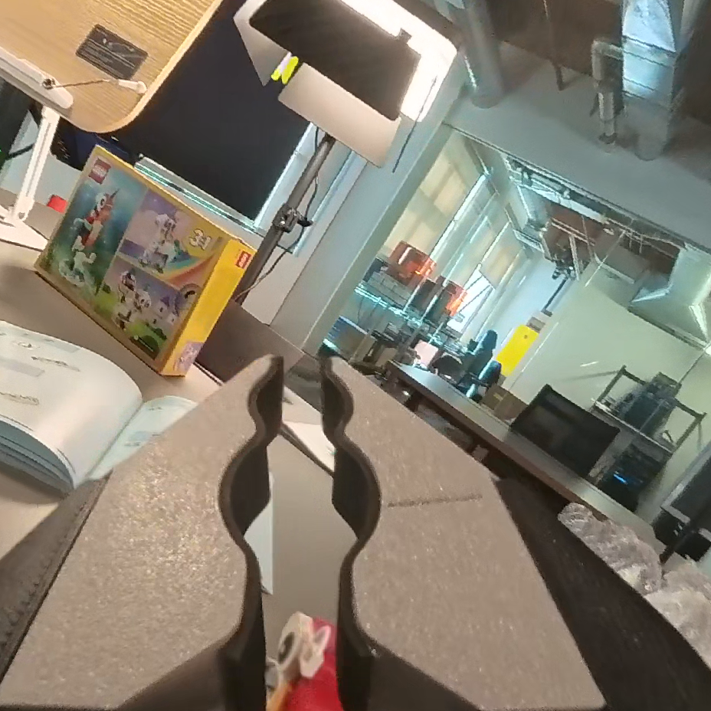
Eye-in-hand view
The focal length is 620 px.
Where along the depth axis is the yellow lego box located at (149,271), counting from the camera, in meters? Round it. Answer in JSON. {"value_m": 0.57}
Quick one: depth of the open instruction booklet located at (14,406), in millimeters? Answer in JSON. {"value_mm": 315}
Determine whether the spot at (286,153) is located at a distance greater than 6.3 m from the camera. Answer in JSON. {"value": false}
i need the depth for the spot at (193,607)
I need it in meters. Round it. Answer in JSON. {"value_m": 0.07}
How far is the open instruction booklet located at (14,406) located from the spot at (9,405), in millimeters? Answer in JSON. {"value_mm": 3}
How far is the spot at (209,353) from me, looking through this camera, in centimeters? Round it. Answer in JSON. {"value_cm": 75}
